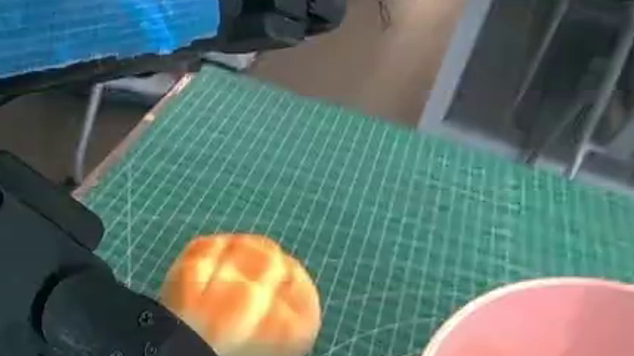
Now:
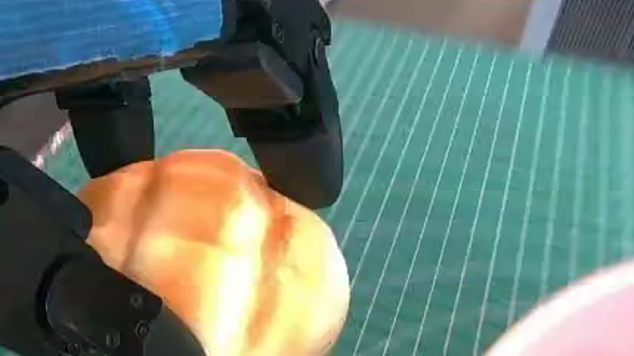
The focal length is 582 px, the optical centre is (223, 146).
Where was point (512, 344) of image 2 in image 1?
[453, 320]
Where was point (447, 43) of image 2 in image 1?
[388, 124]
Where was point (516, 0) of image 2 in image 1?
[423, 68]
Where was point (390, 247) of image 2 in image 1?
[353, 274]
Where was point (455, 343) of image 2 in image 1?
[399, 340]
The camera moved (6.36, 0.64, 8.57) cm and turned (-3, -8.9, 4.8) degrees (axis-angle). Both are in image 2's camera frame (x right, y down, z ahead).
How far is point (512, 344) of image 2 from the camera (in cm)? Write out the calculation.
Same point in image 1: (453, 320)
Lens distortion: small
Corrected for the turn = (453, 320) rotated by (3, 8.9, -4.8) degrees = (575, 275)
Parallax in y = 275 - 344 = -69 px
Pixels from centre = 275 - 146 = 129 px
Depth = (focal length * move down - pixels from centre * move ahead) / parallax = (582 * 0.64 - 129 * 8.57) / (-69) = (372.48 - 1105.53) / (-69) = -733.05 / (-69) = 10.6 cm
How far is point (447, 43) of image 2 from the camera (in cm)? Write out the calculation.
Same point in image 1: (388, 124)
Lens distortion: small
Corrected for the turn = (388, 124) rotated by (3, 8.9, -4.8) degrees = (488, 73)
Parallax in x = 488 - 447 = 41 px
Pixels from centre = 488 - 223 = 265 px
Depth = (focal length * move right - pixels from centre * move ahead) / parallax = (582 * 6.36 - 265 * 8.57) / 41 = (3701.52 - 2271.05) / 41 = 1430.47 / 41 = 34.9 cm
